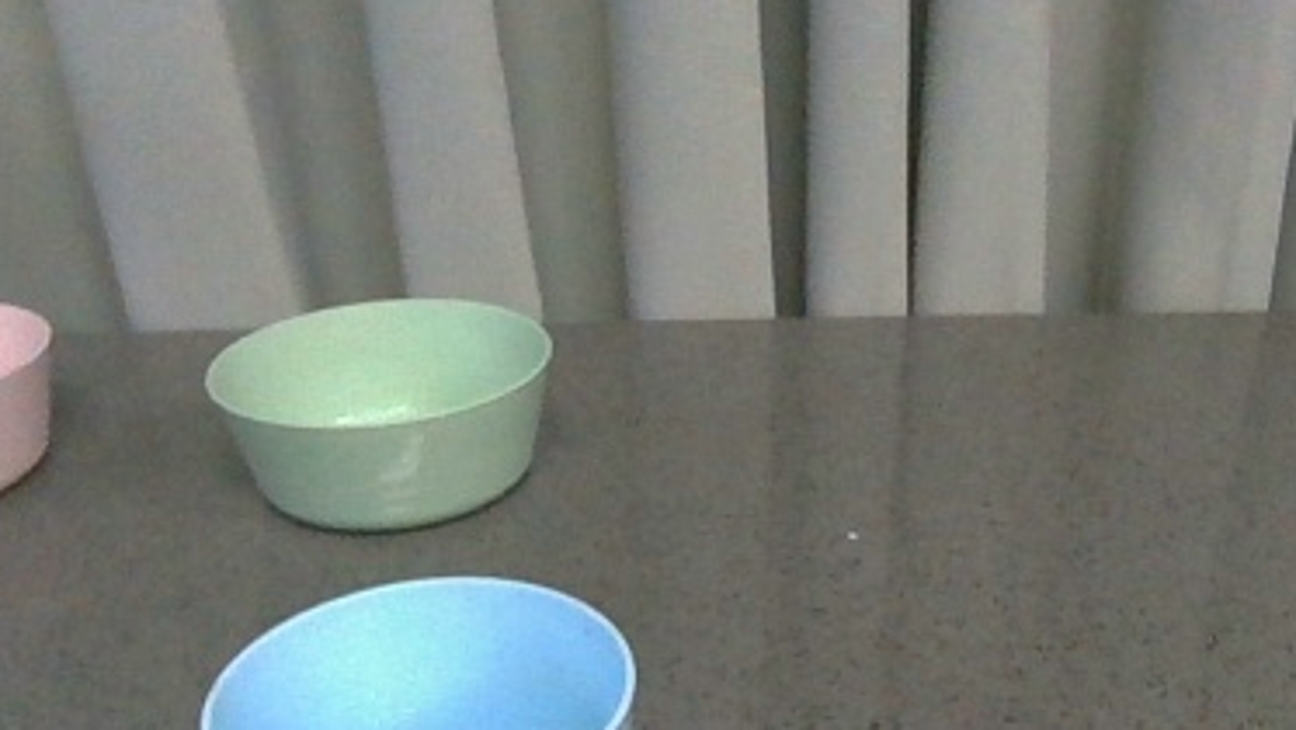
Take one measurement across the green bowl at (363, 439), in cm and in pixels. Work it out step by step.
Real span ≈ 10.1 cm
Opposite edges: (230, 426), (538, 403)
Span in pixels = √((538 − 230)² + (426 − 403)²) = 309 px
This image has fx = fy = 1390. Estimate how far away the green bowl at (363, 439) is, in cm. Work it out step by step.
Distance from the camera = focal length × real span / span in pixels = 1390 × 10.1 / 309 = 45.4 cm
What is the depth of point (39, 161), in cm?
64.1
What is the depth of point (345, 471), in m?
0.449
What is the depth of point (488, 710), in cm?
28.9
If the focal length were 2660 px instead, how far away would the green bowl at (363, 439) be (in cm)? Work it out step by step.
Distance from the camera = focal length × real span / span in pixels = 2660 × 10.1 / 309 = 86.9 cm
